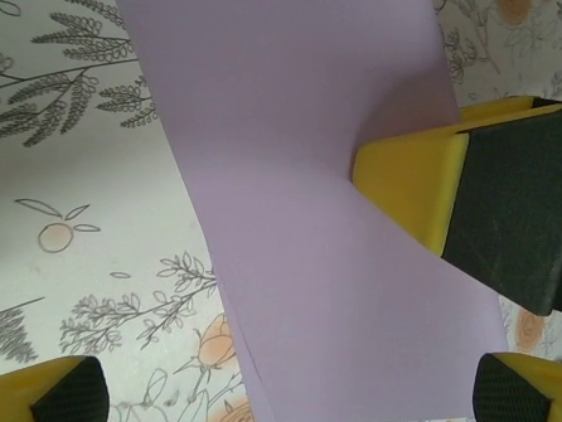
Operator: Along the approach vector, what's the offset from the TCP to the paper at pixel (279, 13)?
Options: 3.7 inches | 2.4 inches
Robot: 3.7 inches
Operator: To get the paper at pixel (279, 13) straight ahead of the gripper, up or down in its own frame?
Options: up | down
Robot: up
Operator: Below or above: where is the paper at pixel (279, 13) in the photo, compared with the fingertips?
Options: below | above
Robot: above
